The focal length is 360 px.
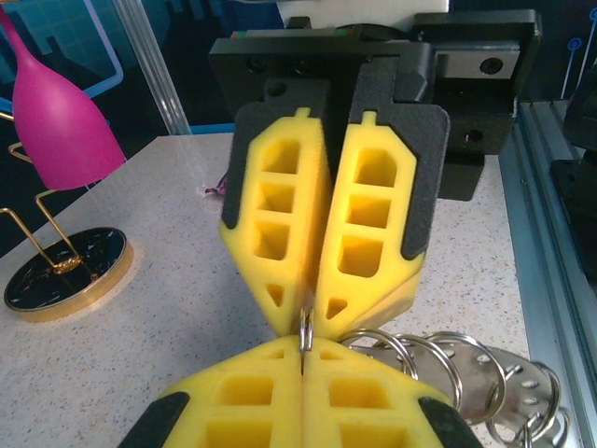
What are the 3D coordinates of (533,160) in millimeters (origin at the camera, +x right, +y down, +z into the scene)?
(317, -86, 485)

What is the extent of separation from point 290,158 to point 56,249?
519mm

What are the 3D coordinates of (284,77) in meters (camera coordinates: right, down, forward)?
(-0.005, -0.046, 0.115)

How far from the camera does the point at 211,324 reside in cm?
37.1

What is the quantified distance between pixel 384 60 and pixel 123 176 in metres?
0.711

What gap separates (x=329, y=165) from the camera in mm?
110

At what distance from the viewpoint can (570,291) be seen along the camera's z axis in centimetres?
32.5

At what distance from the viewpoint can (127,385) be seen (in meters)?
0.331

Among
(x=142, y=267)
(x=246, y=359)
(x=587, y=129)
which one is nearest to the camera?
(x=246, y=359)

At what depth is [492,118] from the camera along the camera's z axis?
0.381 feet

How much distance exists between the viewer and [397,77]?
97 mm

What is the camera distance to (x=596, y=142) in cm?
32.1

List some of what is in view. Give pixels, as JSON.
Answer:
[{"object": "keyring", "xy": [306, 331]}]

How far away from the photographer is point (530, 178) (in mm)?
457

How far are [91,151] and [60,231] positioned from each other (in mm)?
157

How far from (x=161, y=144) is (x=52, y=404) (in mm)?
590

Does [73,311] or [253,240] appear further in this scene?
[73,311]

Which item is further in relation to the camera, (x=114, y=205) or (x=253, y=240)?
(x=114, y=205)
